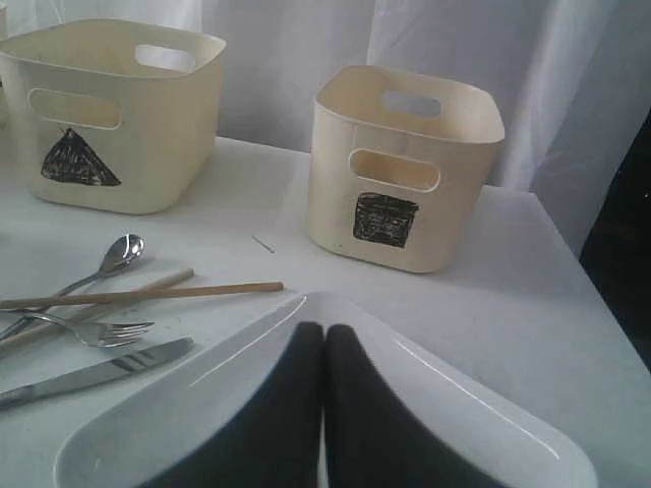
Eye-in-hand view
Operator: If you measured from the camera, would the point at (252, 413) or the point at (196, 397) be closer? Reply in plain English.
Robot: Weighing the point at (252, 413) against the point at (196, 397) for camera distance, the nearer is the point at (252, 413).
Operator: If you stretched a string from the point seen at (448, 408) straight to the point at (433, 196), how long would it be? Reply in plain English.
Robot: In the real scene, the point seen at (448, 408) and the point at (433, 196) are separated by 174 mm, point to point.
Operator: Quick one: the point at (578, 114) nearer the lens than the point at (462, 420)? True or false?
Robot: False.
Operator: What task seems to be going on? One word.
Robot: Sorting
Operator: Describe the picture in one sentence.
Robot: A dark gripper hangs over a white tray on a white table, with a spoon, fork, knife and chopsticks to the left and two cream bins with black drawings behind.
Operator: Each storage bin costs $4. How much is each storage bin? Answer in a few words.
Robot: $4 each
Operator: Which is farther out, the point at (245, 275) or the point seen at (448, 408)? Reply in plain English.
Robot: Of the pair the point at (245, 275) and the point seen at (448, 408), the one farther out is the point at (245, 275).
